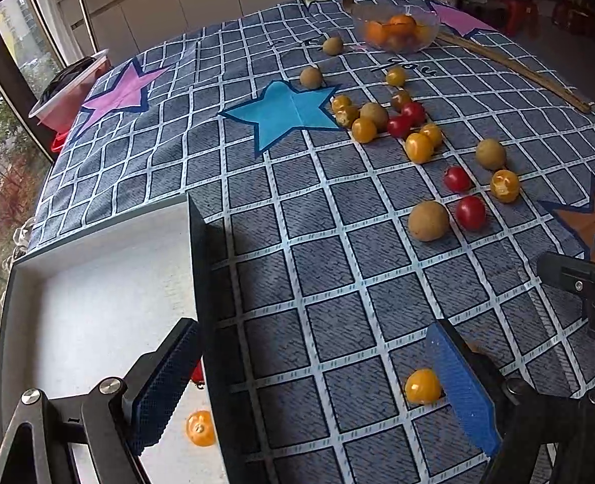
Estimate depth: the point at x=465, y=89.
28.9 cm

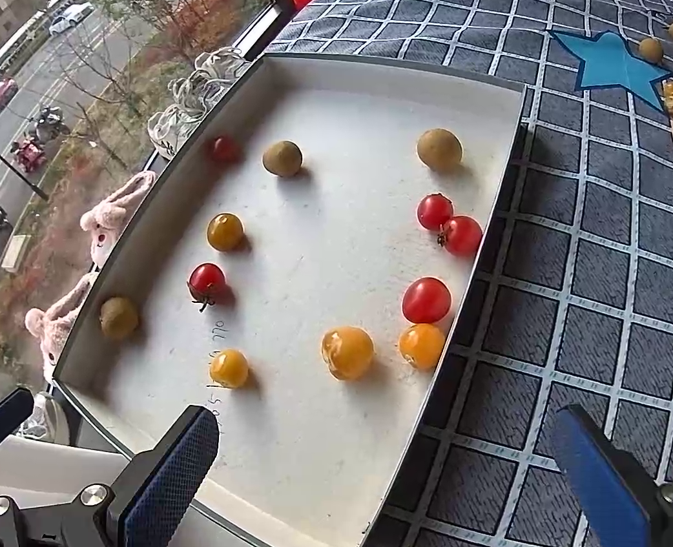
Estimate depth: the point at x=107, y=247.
75.8 cm

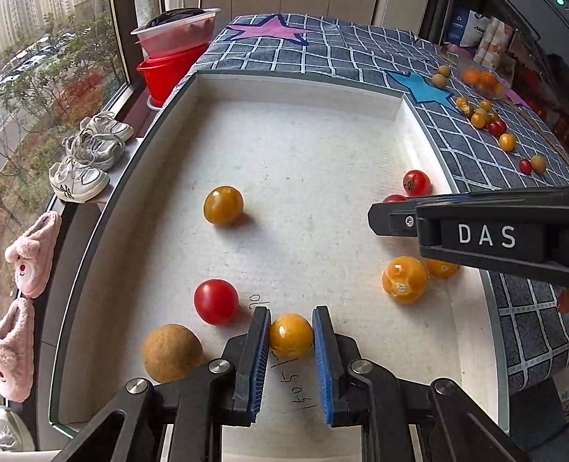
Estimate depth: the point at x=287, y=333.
10.7 cm

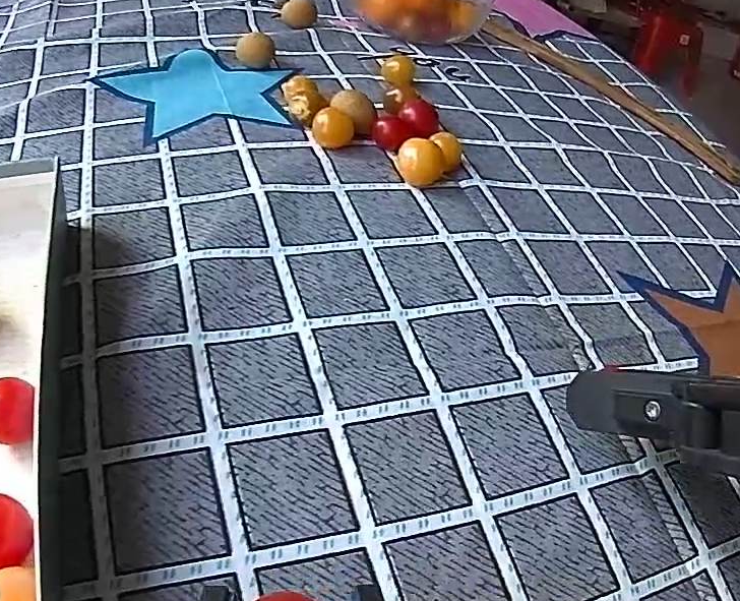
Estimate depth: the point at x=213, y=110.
34.2 cm

